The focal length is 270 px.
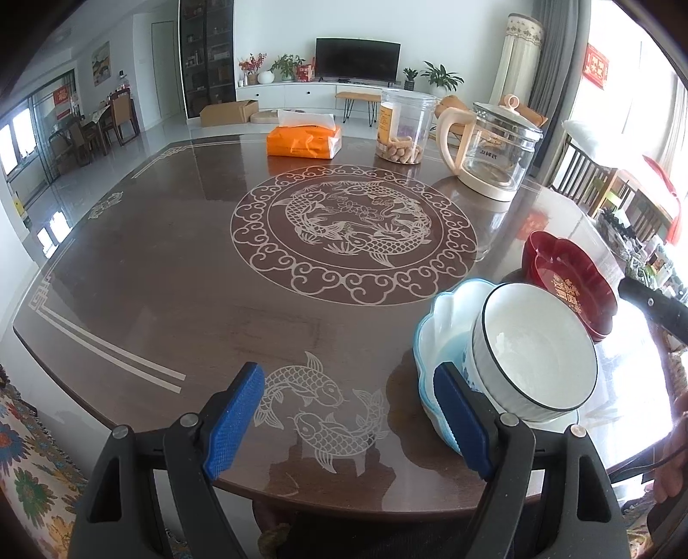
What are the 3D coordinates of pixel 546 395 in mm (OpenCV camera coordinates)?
(129, 65, 127)

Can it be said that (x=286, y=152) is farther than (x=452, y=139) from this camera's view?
No

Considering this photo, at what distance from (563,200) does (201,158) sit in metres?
0.979

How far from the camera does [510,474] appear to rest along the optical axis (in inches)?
1.94

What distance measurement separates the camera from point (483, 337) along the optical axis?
0.154 metres

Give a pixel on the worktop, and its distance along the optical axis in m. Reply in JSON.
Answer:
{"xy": [172, 279], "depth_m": 0.271}

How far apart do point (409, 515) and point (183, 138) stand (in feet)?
10.696

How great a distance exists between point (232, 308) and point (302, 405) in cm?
12.3

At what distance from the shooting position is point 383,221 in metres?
0.359

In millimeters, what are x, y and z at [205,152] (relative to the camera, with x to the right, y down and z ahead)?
(-357, -360, 521)

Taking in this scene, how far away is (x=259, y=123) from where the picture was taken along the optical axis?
2176mm

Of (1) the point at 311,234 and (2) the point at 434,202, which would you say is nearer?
(1) the point at 311,234

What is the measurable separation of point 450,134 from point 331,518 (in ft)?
7.660

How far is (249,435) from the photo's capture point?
181 millimetres

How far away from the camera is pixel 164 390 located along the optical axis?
0.191m

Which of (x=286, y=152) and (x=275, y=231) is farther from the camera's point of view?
(x=286, y=152)

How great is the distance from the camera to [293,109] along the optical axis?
230.5 cm

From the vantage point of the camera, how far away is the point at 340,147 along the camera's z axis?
20.30 inches

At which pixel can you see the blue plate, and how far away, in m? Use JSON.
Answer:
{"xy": [434, 327], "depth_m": 0.212}
